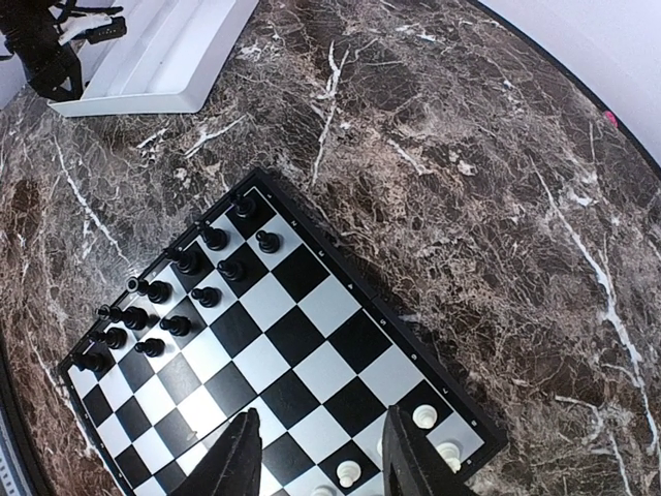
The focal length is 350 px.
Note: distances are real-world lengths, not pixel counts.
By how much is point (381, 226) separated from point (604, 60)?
0.949ft

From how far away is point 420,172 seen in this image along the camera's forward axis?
10.71 inches

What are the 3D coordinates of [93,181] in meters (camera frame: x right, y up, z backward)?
(-0.259, 0.077, -0.342)

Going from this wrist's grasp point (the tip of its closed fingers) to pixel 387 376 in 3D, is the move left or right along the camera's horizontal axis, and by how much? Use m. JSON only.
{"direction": "right", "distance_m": 0.044}

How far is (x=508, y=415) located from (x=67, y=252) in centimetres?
44.5

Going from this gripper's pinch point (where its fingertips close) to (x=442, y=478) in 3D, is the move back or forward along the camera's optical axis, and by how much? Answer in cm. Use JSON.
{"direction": "back", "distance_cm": 3.4}

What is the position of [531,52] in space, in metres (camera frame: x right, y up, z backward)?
(0.219, 0.204, -0.284)

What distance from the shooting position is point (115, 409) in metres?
0.249

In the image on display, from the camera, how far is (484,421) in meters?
0.200

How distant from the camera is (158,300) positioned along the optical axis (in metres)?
0.260

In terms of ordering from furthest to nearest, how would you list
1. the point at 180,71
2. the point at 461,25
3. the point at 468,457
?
the point at 180,71, the point at 461,25, the point at 468,457

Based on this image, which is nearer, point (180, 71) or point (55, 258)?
point (55, 258)

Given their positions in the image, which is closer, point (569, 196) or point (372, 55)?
point (569, 196)

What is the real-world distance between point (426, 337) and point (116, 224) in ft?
1.002

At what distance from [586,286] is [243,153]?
31.2 centimetres

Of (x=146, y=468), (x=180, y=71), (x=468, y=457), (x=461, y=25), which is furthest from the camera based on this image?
(x=180, y=71)

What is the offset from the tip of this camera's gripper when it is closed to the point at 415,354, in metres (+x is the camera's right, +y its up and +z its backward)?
(0.062, -0.018, -0.128)

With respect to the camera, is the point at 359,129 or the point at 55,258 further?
the point at 55,258

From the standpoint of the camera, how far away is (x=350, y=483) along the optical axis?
0.656 ft

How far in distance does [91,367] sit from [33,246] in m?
0.211

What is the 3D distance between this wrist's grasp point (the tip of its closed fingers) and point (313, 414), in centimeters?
14.2

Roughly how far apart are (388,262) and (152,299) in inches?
7.34

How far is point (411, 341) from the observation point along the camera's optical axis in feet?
0.743

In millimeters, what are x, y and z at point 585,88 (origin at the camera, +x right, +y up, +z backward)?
(271, 164, -267)

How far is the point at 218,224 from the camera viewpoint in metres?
0.274

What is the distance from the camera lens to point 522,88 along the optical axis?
0.275 metres

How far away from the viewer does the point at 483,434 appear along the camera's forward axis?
0.198 m
